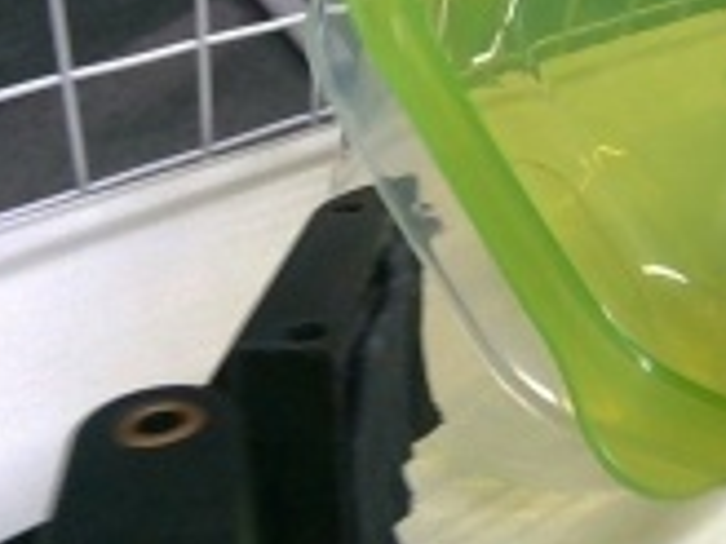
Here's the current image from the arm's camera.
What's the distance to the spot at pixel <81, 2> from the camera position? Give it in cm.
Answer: approx. 172.1 cm
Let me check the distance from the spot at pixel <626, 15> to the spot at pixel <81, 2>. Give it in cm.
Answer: approx. 170.5 cm
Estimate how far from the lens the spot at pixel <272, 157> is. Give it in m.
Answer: approx. 0.199 m
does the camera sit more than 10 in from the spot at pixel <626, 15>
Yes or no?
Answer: no
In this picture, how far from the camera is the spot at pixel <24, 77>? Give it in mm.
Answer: approx. 1566 mm
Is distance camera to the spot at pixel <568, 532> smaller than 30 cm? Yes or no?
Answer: yes
